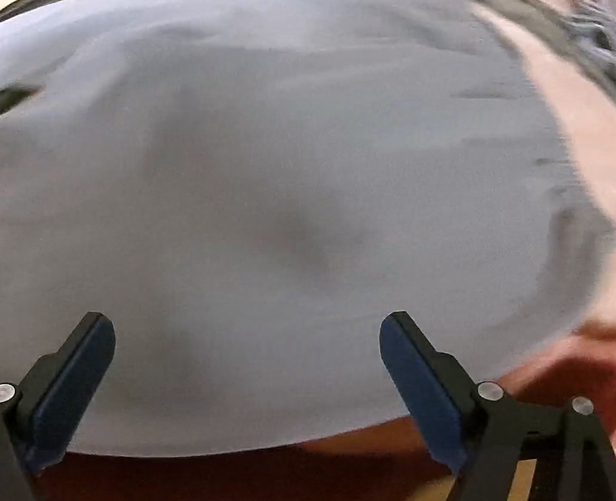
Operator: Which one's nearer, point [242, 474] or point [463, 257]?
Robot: Point [242, 474]
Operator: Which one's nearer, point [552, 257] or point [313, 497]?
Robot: Point [313, 497]
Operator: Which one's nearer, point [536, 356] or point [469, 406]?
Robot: Point [469, 406]
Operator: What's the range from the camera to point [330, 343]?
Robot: 15.6 cm
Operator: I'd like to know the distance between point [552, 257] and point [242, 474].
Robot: 19.6 cm
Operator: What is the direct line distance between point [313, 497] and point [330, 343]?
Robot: 7.1 cm
